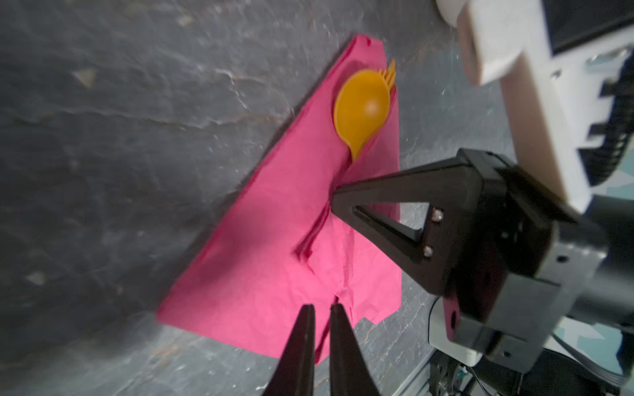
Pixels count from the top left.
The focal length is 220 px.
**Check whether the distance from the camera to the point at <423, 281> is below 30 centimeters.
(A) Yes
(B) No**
A

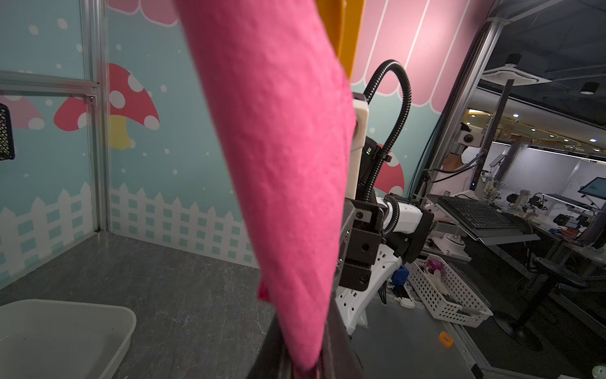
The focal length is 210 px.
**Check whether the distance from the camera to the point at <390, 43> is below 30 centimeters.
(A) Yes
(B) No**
B

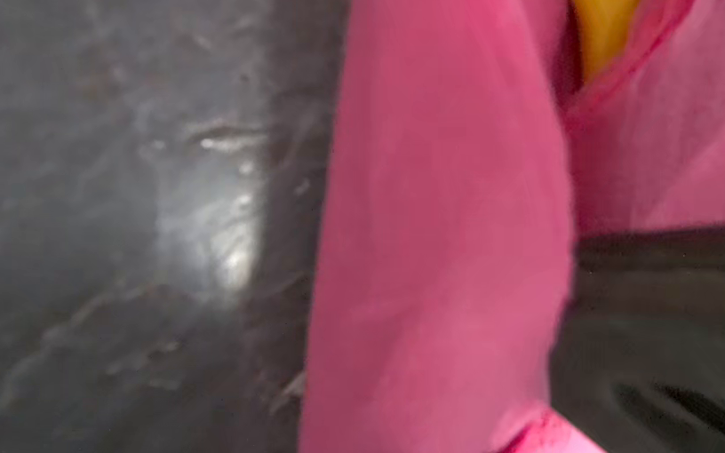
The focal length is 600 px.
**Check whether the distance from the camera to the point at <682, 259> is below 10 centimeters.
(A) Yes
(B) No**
A

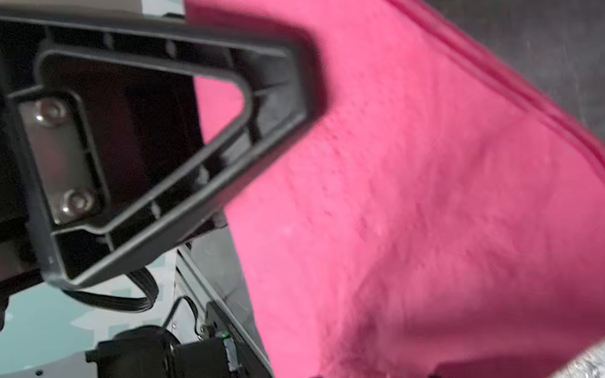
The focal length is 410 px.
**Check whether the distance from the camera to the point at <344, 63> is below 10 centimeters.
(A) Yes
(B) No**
A

